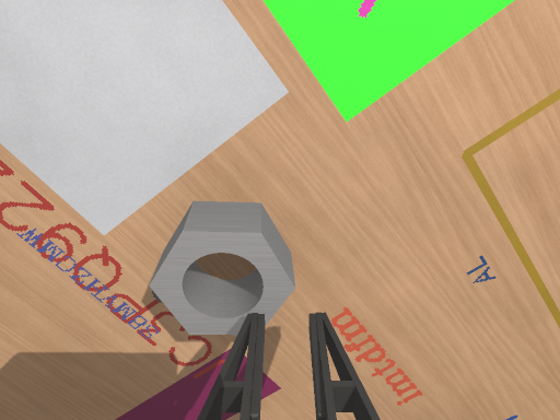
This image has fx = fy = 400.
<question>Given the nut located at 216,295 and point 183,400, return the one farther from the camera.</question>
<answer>point 183,400</answer>
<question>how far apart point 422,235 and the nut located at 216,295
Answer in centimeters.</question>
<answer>approximately 7.5 cm</answer>
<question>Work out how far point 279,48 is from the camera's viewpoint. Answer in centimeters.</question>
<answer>approximately 11.2 cm</answer>
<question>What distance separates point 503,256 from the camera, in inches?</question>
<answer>approximately 5.8 in</answer>
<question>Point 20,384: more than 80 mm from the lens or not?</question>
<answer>yep</answer>
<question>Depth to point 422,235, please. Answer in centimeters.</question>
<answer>approximately 14.1 cm</answer>
